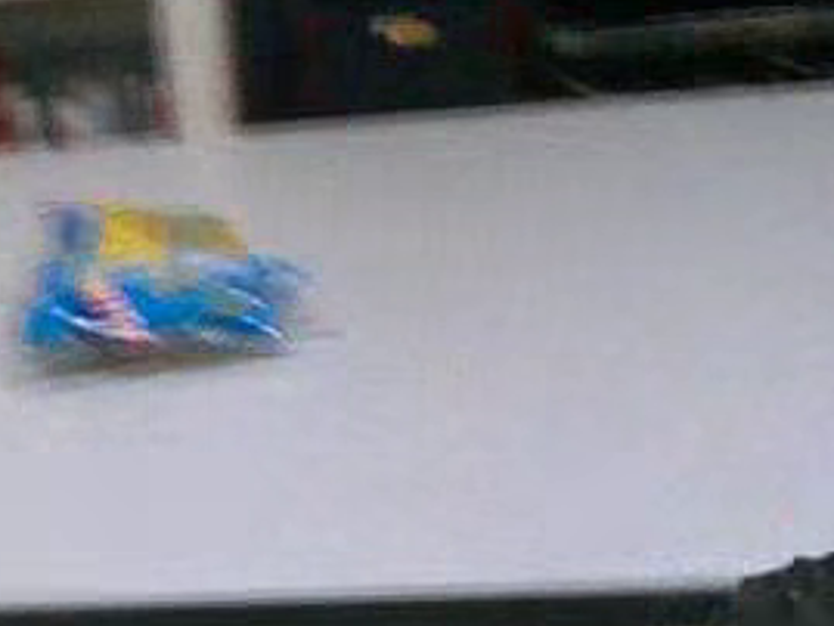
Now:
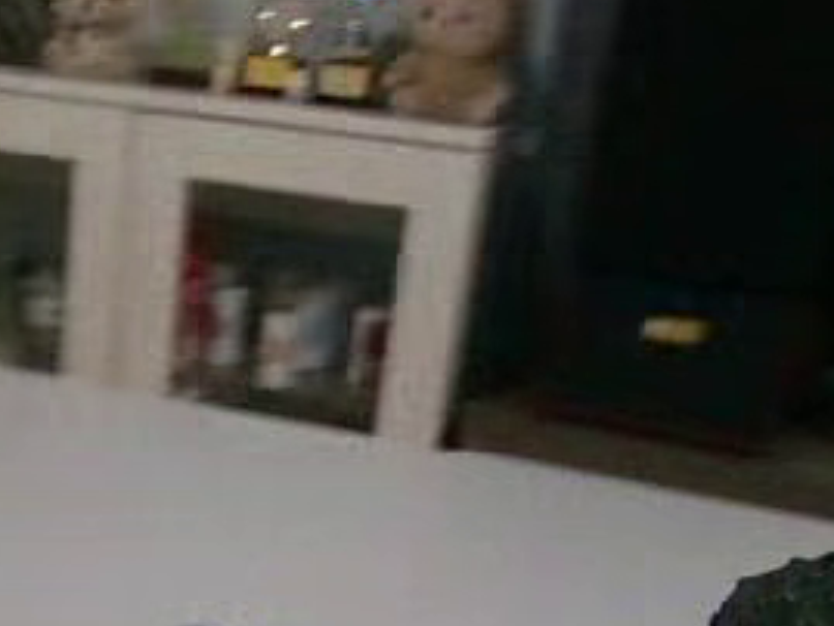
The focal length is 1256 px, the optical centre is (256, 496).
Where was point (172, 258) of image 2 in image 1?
out of view
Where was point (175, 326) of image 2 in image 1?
out of view
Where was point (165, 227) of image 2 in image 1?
out of view
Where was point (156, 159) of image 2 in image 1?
out of view
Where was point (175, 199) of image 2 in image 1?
out of view
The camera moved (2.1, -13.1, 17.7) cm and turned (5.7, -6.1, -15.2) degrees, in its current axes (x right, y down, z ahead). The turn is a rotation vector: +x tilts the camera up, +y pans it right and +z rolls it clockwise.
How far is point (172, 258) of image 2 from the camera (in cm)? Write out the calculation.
Match in image 1: out of view, so can't triangulate
Estimated depth ≈ 123.3 cm
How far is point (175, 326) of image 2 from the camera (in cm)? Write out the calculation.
Match in image 1: out of view, so can't triangulate
Estimated depth ≈ 126.7 cm
